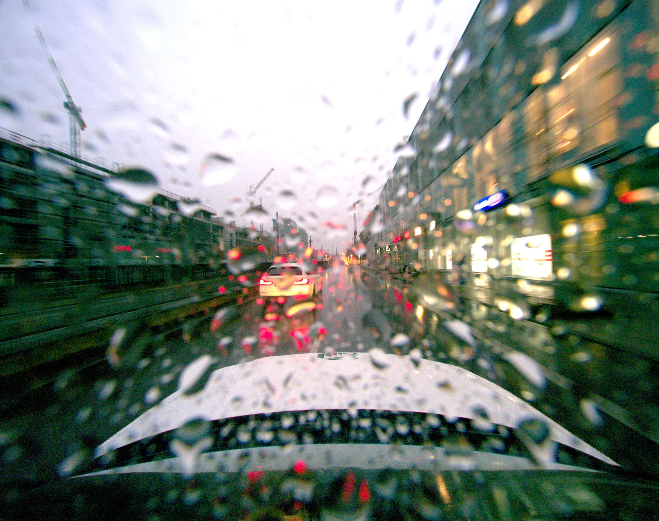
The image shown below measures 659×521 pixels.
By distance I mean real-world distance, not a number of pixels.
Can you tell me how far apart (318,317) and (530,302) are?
20.2ft

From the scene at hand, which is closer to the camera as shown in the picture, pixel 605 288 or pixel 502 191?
pixel 605 288

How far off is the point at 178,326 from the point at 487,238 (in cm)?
1724

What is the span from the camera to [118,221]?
5133 cm

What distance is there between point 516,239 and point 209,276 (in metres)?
14.7

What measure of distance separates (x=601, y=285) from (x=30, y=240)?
2184cm

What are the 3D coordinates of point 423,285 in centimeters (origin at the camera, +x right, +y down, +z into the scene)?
(532, 155, 1467)

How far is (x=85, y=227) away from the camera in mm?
44797

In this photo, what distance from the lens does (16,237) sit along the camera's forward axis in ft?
30.3

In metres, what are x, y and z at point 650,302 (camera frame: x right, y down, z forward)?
(9.16, 1.24, 7.13)

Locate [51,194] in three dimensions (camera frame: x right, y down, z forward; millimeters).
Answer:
(-45668, -10252, 39865)

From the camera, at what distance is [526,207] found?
7.51 m

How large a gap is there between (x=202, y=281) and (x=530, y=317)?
886cm

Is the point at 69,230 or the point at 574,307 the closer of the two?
the point at 574,307

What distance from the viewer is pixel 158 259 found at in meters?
16.3

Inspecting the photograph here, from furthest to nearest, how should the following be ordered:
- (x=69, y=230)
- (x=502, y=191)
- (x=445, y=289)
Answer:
(x=69, y=230) > (x=502, y=191) > (x=445, y=289)

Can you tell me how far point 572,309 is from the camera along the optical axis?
6.20m

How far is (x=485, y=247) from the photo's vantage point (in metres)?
16.0

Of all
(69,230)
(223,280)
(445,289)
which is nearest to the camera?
(223,280)

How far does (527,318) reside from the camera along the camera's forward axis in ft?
20.6

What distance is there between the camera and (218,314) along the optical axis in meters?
6.84

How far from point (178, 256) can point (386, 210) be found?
141 feet

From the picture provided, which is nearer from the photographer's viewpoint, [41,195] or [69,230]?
[41,195]
